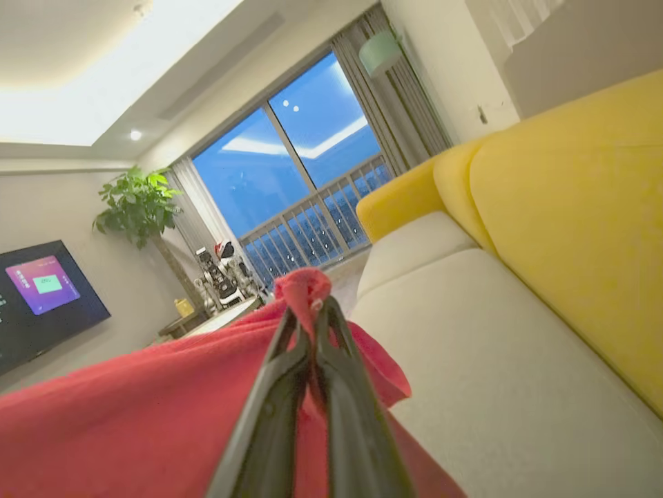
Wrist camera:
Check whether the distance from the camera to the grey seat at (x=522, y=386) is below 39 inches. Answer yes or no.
Yes.
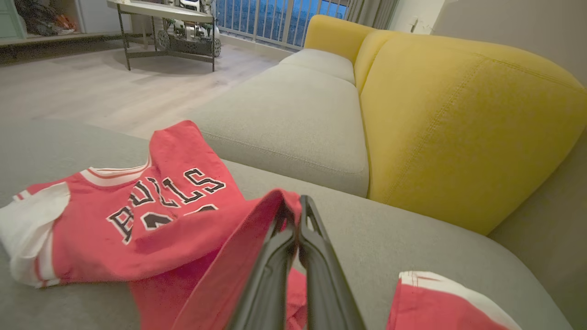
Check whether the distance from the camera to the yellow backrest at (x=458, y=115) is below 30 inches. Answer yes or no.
Yes.
